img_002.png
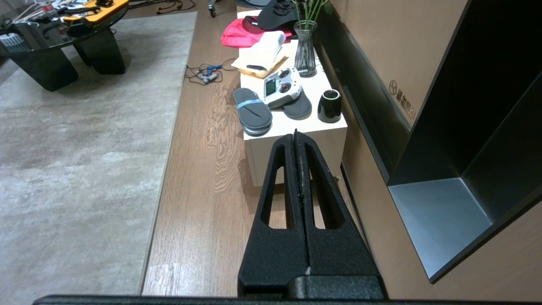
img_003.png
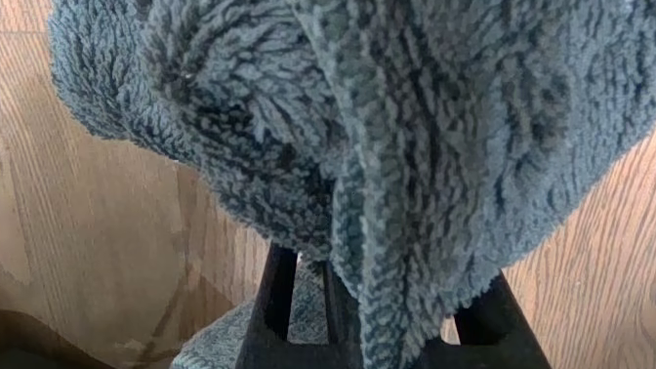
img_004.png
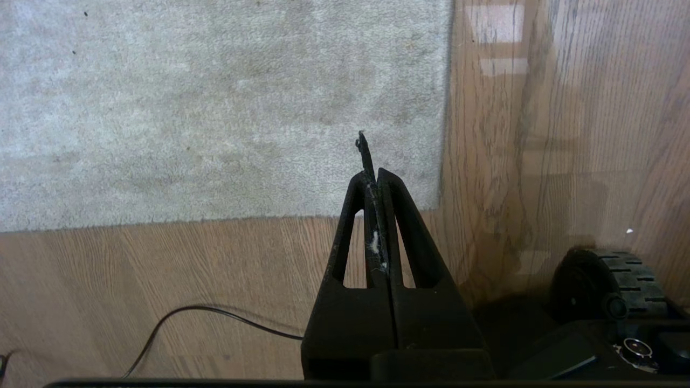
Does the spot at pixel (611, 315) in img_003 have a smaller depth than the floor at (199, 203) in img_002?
yes
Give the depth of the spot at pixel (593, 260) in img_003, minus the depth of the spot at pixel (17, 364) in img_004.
-13.5 cm
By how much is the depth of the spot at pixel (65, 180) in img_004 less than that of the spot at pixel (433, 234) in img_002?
22.8 cm
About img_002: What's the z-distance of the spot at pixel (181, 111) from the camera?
about 172.0 cm
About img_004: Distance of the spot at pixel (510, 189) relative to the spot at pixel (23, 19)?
about 64.2 cm
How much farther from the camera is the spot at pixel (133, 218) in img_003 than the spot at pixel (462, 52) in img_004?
8.0 cm
